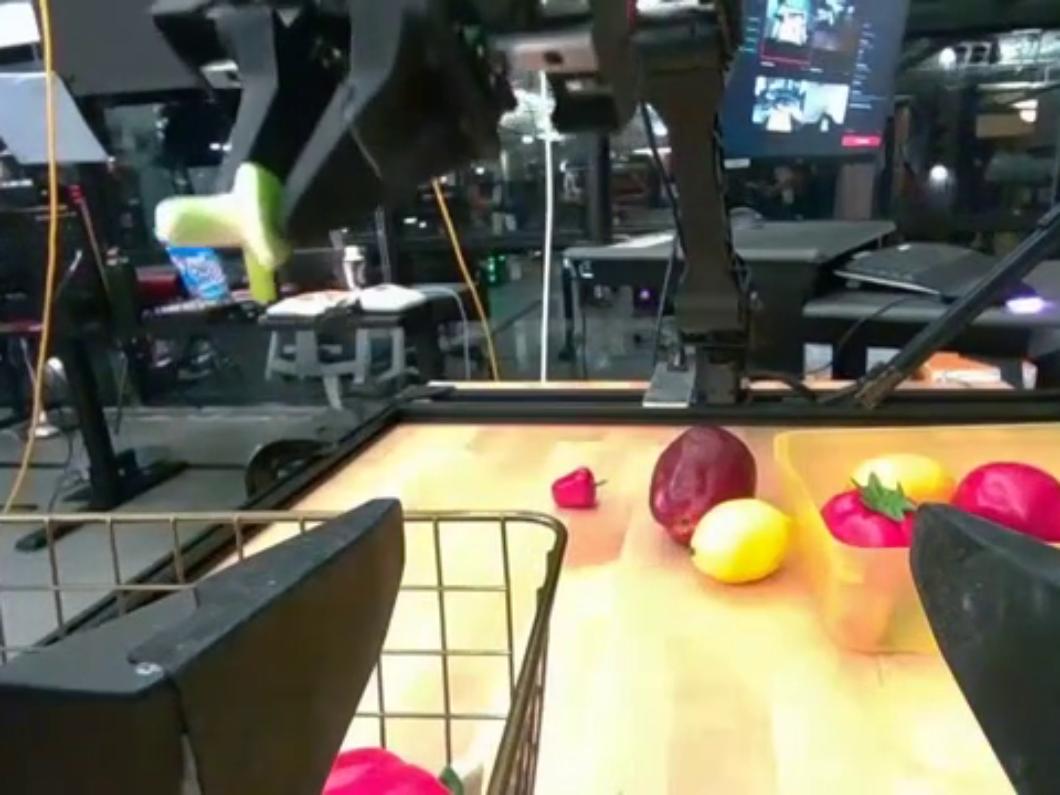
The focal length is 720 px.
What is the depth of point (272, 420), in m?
3.236
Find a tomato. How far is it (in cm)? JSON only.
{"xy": [1014, 495], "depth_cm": 41.7}
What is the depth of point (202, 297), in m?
2.165
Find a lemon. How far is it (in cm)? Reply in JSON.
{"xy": [743, 528], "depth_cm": 45.0}
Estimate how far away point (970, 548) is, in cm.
9.3
